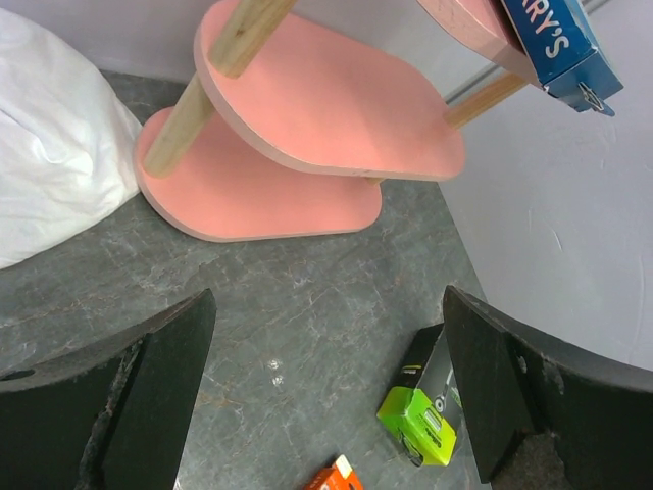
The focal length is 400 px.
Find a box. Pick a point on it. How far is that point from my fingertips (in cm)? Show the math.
Where the fingertips would meet: pixel (327, 296), depth ≈ 14.9 cm
Box: pixel (420, 410), depth ≈ 52.4 cm
Forward = object depth - fingertip depth = 52.4 - 14.9 = 37.5 cm
Right of the fingertips ≈ 11.8 cm
Down from the fingertips ≈ 19.8 cm
Straight-line distance = √(forward² + right² + down²) = √(37.5² + 11.8² + 19.8²) = 44.0 cm
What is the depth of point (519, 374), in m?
0.087
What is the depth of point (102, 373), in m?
0.078
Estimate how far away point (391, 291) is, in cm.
65.6
